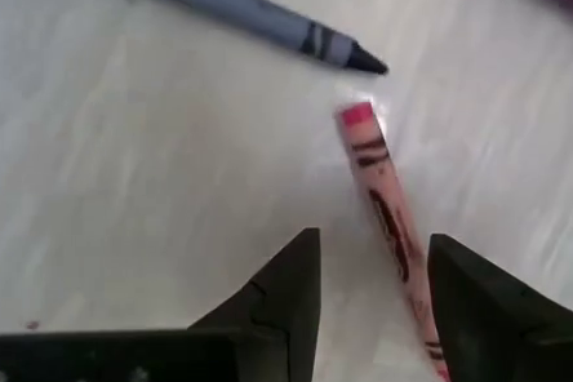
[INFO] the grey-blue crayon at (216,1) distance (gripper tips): 2.8 inches.
